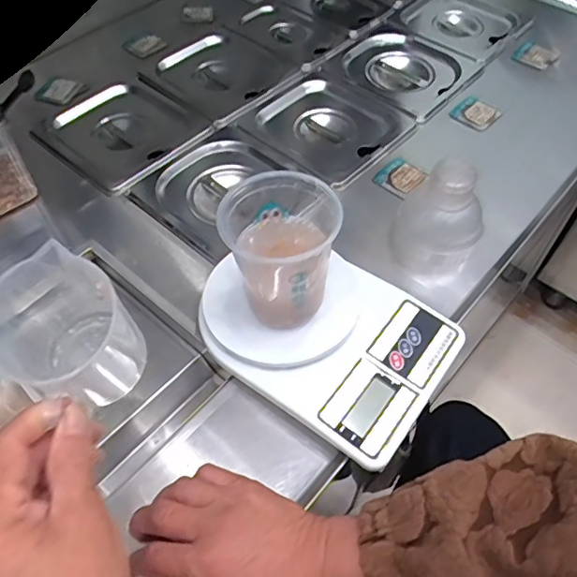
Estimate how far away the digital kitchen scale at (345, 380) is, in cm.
45.8
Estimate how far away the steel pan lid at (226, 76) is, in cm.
73.7
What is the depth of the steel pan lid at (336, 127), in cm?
68.6
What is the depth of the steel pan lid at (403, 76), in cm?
74.7
